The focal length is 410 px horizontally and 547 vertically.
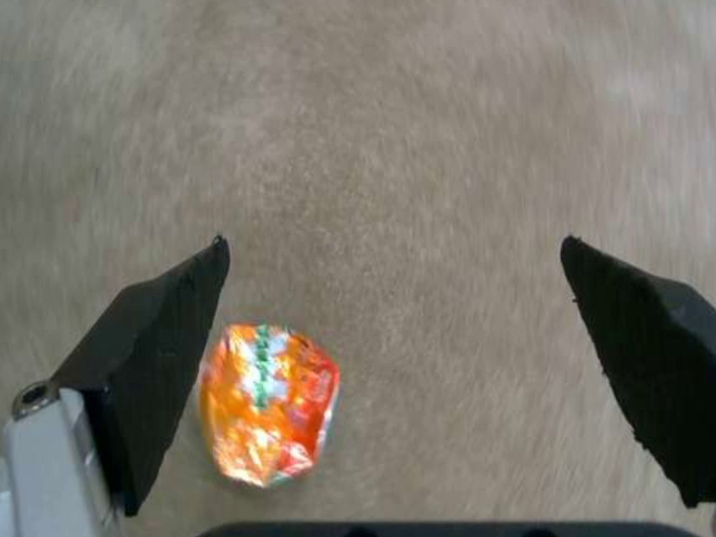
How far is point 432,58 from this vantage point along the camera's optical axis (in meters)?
0.442

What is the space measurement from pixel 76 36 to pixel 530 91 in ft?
1.539

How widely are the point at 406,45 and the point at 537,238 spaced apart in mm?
209

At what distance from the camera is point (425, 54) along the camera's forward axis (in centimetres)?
44.2

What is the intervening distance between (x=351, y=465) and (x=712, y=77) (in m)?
0.549

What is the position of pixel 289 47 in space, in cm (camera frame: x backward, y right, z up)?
(-42.3, -7.2, 17.4)

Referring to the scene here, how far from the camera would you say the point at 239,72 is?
404 mm

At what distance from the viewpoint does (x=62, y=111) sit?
1.202 feet

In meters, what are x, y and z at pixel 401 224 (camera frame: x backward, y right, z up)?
(-0.370, 0.039, 0.030)

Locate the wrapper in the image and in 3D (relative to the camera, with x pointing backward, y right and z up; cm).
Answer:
(268,403), at (-26.4, -5.7, -6.5)

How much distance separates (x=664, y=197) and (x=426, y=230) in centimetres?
26.0

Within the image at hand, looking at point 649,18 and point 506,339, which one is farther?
point 649,18

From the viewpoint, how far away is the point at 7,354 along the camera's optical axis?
298mm

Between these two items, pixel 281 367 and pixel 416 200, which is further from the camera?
pixel 416 200

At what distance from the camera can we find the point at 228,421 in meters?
0.258

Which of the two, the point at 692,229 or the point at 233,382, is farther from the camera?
the point at 692,229

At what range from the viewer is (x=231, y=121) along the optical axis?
1.264 ft

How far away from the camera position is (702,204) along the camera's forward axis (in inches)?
16.30
